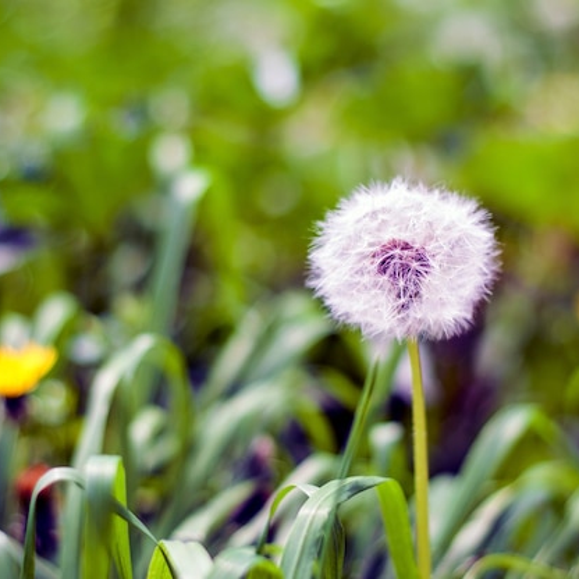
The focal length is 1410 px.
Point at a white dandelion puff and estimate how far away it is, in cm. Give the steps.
Location: (404, 260)
Endpoints: (309, 263), (497, 259)
Size in pixels = √((497 - 309)² + (263 - 259)²) = 188 px
Physical size ≈ 4.2 cm
Distance from the camera = focal length · physical size / size in pixels = 1410 · 4.2 / 188 = 31.5 cm
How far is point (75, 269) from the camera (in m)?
0.58
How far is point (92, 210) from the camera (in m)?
0.56
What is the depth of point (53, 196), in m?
0.55
